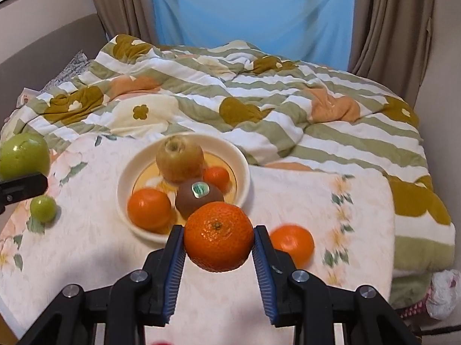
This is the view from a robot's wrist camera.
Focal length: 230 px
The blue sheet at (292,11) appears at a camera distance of 1064 mm.
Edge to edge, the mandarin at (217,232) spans 33 mm.
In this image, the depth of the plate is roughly 377 mm.
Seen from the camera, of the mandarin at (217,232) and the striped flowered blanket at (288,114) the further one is the striped flowered blanket.
